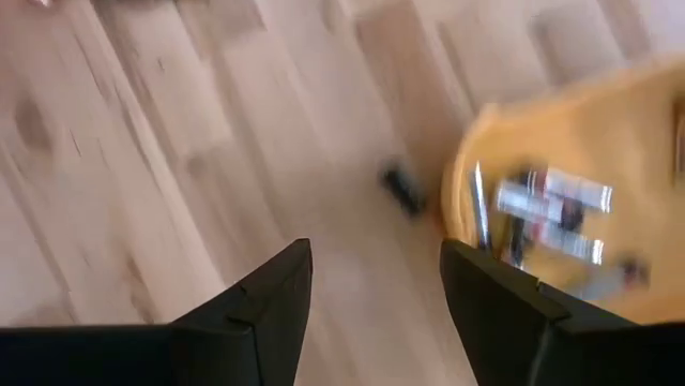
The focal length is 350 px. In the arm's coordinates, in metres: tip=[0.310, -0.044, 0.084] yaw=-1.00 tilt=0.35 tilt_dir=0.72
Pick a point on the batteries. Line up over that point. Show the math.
Batteries: pixel (551, 209)
Where the gripper would land: (376, 222)
Gap right in the picture ~ 0.099 m
Gap up in the picture ~ 0.008 m
Picture right, in the arm's axes = (cos(yaw), sin(yaw)) = (cos(-1.00), sin(-1.00)) = (0.540, -0.841)
Picture up, in the arm's axes = (-sin(yaw), cos(yaw)) = (0.841, 0.540)
Move = gap right * picture right + gap up * picture up = 0.099 * (0.540, -0.841) + 0.008 * (0.841, 0.540) = (0.060, -0.079) m
Target = tip + move = (0.310, -0.044) + (0.060, -0.079) = (0.370, -0.123) m
Length of the move = sqrt(0.060**2 + (-0.079)**2) = 0.099 m
Lined up already (within 0.02 m)? 0.099 >= 0.02, so no
